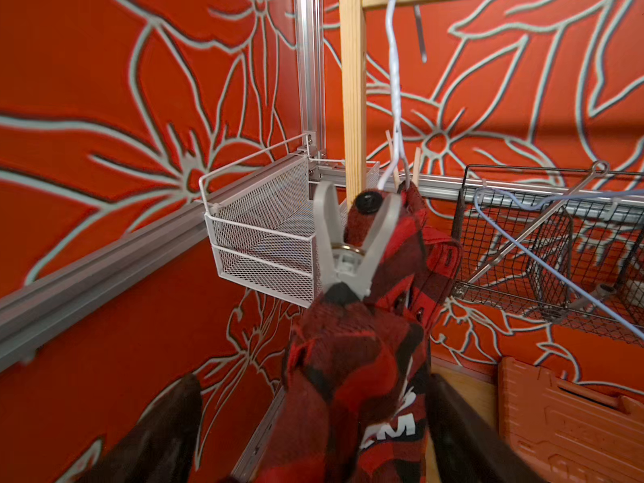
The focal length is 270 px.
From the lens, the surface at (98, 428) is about 26.3 cm away.
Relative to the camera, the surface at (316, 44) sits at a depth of 44.8 cm.
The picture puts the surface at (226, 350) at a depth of 42.7 cm.
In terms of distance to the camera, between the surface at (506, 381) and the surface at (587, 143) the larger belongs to the surface at (506, 381).
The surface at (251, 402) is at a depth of 52.8 cm.
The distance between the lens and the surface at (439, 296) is 24.4 cm.
